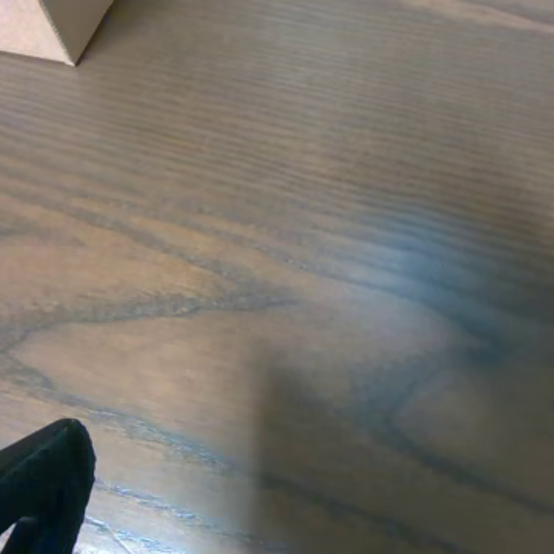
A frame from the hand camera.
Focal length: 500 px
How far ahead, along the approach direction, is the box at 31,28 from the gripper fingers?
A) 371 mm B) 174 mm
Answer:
B)
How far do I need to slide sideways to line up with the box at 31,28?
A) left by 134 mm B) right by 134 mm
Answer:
A)
